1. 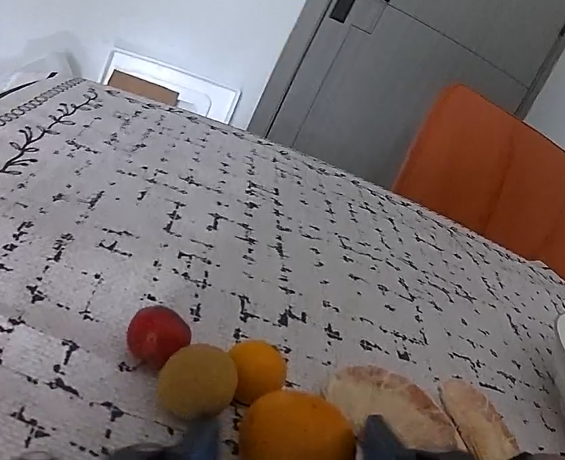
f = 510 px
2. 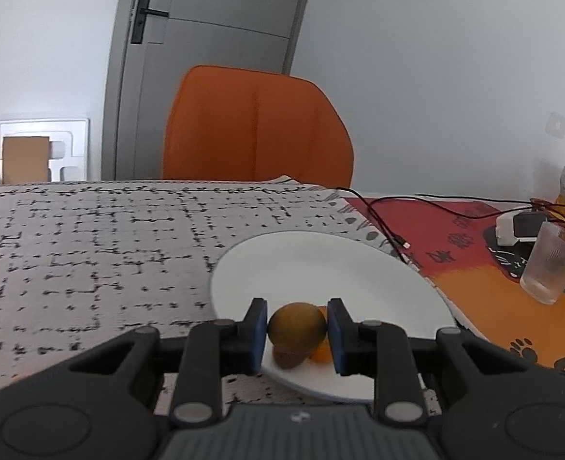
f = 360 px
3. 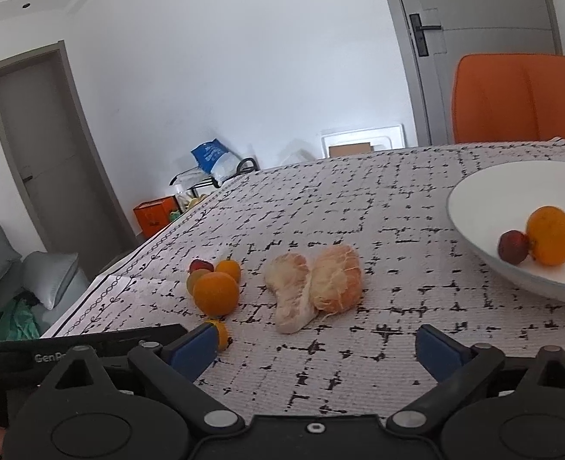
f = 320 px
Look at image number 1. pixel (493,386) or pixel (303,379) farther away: pixel (493,386)
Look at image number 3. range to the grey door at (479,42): 46.0 inches
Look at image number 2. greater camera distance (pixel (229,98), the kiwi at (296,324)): pixel (229,98)
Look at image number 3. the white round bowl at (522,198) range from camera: 9.3 inches
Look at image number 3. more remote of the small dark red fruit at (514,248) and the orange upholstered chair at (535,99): the orange upholstered chair
